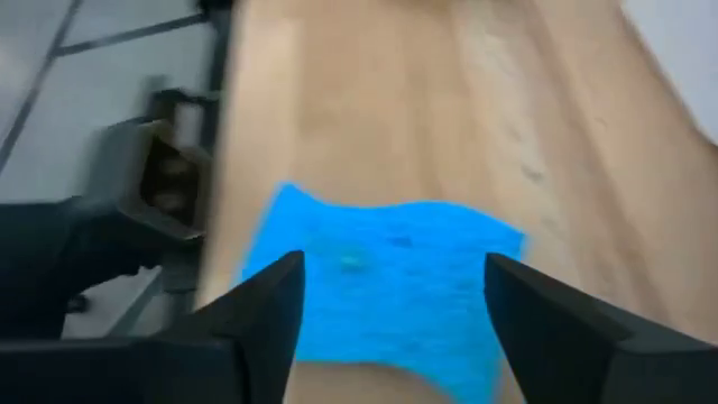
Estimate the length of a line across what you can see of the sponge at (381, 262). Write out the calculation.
Actual size ~ 6.5 cm
Opposite edges: (363, 361), (393, 205)
Size in pixels = sqrt((393 - 363)**2 + (361 - 205)**2) = 159 px
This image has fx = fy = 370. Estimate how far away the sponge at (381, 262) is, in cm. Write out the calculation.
Depth = focal length * actual size / size in pixels = 370 * 6.5 / 159 = 15.1 cm
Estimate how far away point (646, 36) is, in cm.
16.6
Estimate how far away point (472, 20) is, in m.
0.199
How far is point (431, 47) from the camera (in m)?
0.198
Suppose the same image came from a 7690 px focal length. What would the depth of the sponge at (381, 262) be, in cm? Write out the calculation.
Depth = focal length * actual size / size in pixels = 7690 * 6.5 / 159 = 314.4 cm
